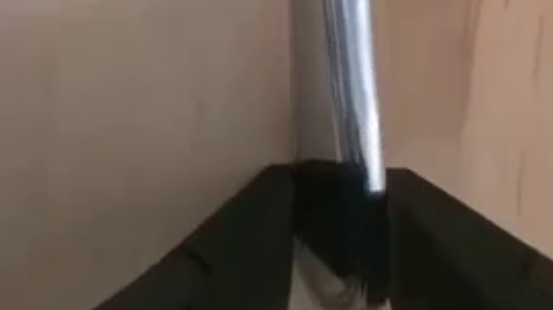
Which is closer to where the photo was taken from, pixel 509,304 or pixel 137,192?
Pixel 509,304

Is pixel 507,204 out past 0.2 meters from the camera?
No

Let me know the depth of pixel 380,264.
About 0.097 meters

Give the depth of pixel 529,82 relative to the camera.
About 0.111 meters

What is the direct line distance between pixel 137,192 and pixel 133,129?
About 0.008 meters

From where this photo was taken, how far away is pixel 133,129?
About 0.087 meters

